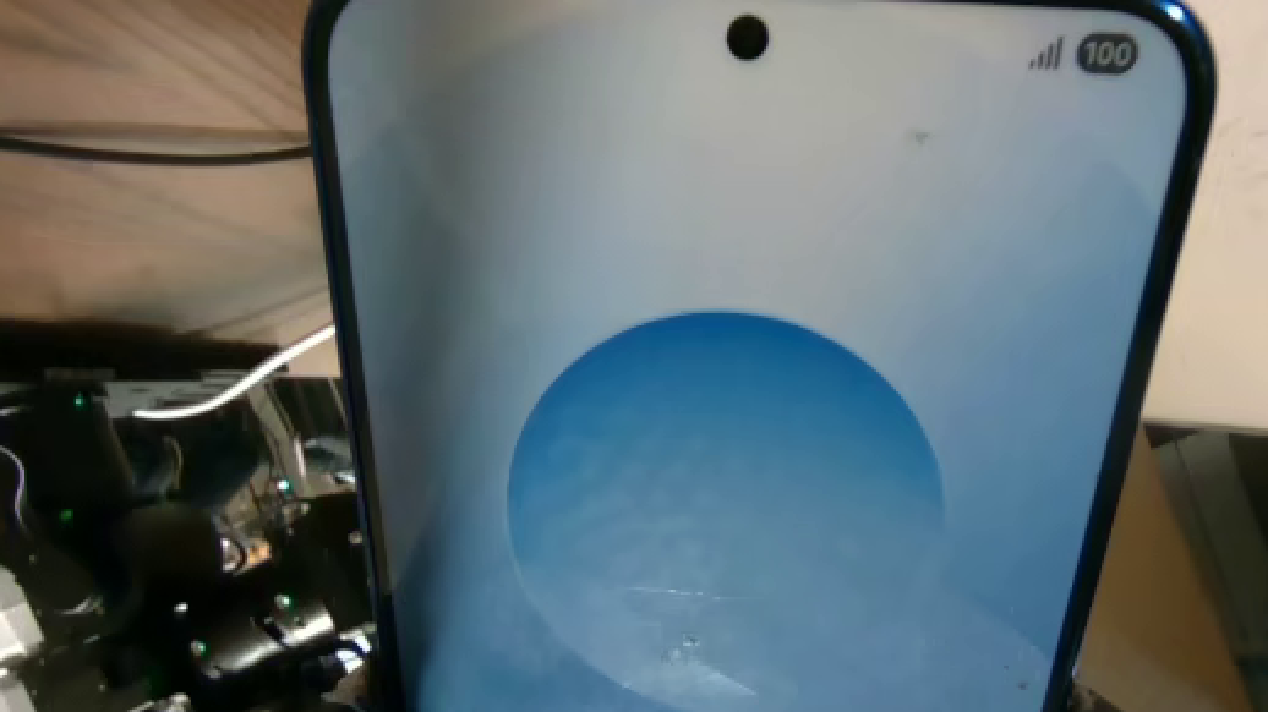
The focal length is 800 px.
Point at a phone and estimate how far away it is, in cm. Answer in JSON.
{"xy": [755, 243], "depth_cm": 7.4}
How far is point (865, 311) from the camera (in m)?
0.076
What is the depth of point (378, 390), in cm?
8.1
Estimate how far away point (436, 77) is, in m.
0.071
